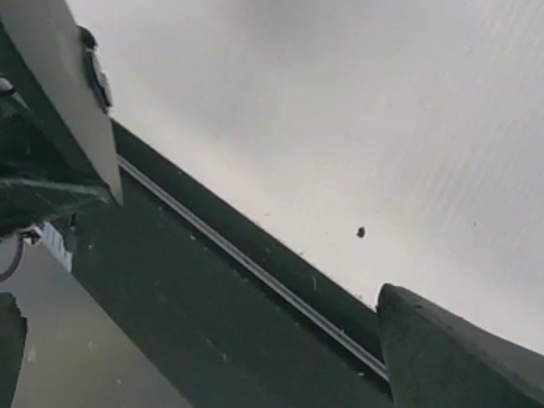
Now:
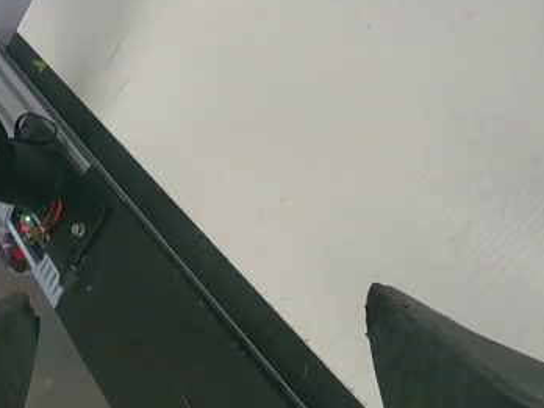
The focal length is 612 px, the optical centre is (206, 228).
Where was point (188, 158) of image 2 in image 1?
[135, 84]
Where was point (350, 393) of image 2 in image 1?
[358, 300]
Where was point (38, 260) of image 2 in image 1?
[42, 228]
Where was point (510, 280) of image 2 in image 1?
[498, 136]
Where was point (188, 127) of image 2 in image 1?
[124, 49]
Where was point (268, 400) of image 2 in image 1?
[283, 325]
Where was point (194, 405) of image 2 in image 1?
[218, 343]
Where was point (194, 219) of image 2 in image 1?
[161, 150]
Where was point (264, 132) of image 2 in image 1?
[196, 32]
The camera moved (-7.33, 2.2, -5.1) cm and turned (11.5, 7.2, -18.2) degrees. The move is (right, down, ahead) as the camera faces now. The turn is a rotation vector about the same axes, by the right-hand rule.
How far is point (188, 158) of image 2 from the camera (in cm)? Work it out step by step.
In image 1: (135, 84)
Lens distortion: small
With the camera's turn undone = (135, 84) rotated by (-11.5, -7.2, 18.2) degrees = (89, 179)
Disparity in x = 89 - 188 = -99 px
Pixels from centre = 89 - 206 = -117 px
Depth = (focal length * move right - pixels from centre * move ahead) / disparity = (612 * (-7.33) - (-117) * (-5.1)) / (-99) = (-4485.96 - 596.7) / (-99) = -5082.66 / (-99) = 51.3 cm
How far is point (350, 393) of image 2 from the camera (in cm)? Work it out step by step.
In image 1: (358, 300)
Lens distortion: small
With the camera's turn undone = (358, 300) rotated by (-11.5, -7.2, 18.2) degrees = (235, 459)
Disparity in x = 235 - 350 = -115 px
Pixels from centre = 235 - 206 = 29 px
Depth = (focal length * move right - pixels from centre * move ahead) / disparity = (612 * (-7.33) - 29 * (-5.1)) / (-115) = (-4485.96 - (-147.9)) / (-115) = -4338.06 / (-115) = 37.7 cm
